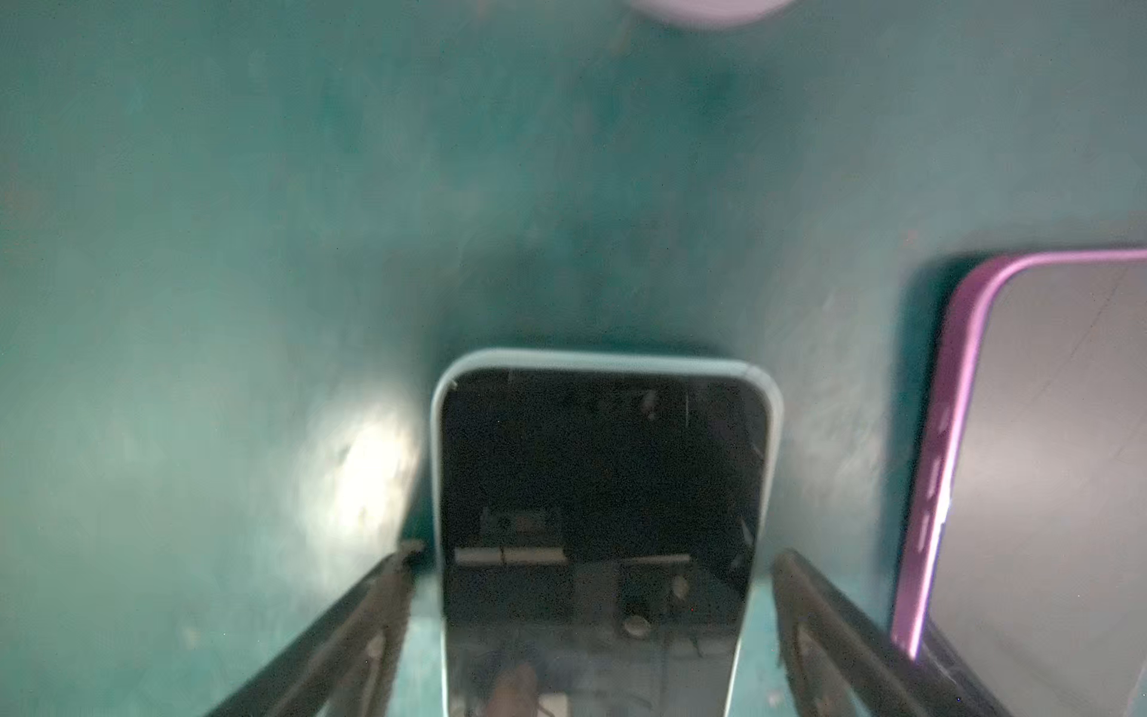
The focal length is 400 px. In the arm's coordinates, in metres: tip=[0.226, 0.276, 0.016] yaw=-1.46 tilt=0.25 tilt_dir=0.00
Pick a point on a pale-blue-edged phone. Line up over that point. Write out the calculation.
Pale-blue-edged phone: at (602, 472)
Where the gripper would land: (589, 576)
Gap right in the image ≈ 0.003 m
Gap up in the image ≈ 0.026 m
Image right, in the arm's axes = (cos(yaw), sin(yaw)) = (cos(-1.46), sin(-1.46)) = (0.111, -0.994)
Image up, in the arm's axes = (-sin(yaw), cos(yaw)) = (0.994, 0.111)
Move = gap right × image right + gap up × image up = 0.003 × (0.111, -0.994) + 0.026 × (0.994, 0.111) = (0.026, 0.000) m
Goal = tip + move = (0.226, 0.276) + (0.026, 0.000) = (0.252, 0.276) m
Distance to move = √(0.026² + 0.000²) = 0.026 m
Lined up before the move (within 0.02 m)? 0.026 ≥ 0.02, so no
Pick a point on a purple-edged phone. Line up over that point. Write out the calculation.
Purple-edged phone: at (1055, 465)
Where the gripper would land: (589, 576)
Gap right in the image ≈ 0.114 m
Gap up in the image ≈ 0.022 m
Image right, in the arm's axes = (cos(yaw), sin(yaw)) = (cos(-1.46), sin(-1.46)) = (0.111, -0.994)
Image up, in the arm's axes = (-sin(yaw), cos(yaw)) = (0.994, 0.111)
Move = gap right × image right + gap up × image up = 0.114 × (0.111, -0.994) + 0.022 × (0.994, 0.111) = (0.035, -0.111) m
Goal = tip + move = (0.226, 0.276) + (0.035, -0.111) = (0.261, 0.165) m
Distance to move = √(0.035² + (-0.111)²) = 0.116 m
Lined up before the move (within 0.02 m)? 0.116 ≥ 0.02, so no
